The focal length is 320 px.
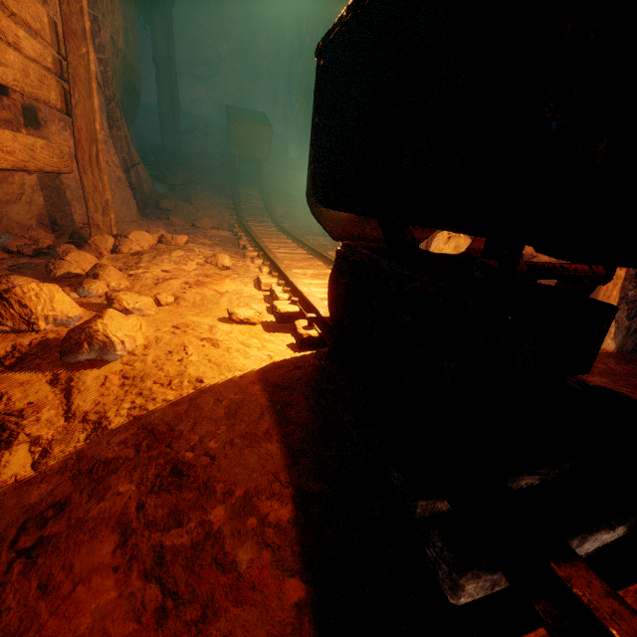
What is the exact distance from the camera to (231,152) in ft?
25.6

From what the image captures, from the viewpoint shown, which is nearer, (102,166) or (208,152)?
(102,166)

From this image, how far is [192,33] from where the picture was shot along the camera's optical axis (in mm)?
11281

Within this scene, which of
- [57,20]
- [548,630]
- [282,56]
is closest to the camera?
[548,630]

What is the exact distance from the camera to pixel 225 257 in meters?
3.26

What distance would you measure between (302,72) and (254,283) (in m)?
10.0

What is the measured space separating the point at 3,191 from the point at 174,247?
1.65m

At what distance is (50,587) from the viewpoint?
72cm

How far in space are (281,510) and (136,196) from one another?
6.86 meters

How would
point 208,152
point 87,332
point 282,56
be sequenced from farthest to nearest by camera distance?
point 282,56, point 208,152, point 87,332

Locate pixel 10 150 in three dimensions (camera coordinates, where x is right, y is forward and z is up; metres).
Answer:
(-2.09, 2.16, 1.14)

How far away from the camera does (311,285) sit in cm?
286

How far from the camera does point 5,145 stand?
2.11 m

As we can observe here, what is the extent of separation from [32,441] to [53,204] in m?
3.85

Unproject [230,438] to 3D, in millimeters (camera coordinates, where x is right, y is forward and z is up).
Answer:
(-300, 1083, -408)

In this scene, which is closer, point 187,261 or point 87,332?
point 87,332

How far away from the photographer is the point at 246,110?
8.48 meters

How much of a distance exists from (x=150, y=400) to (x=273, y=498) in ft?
2.31

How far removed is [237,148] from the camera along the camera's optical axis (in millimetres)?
7785

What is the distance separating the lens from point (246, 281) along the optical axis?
9.96 feet

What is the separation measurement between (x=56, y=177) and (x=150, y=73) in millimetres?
11391

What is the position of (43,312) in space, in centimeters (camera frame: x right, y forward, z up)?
(-144, 166, 3)

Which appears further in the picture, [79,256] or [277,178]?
[277,178]
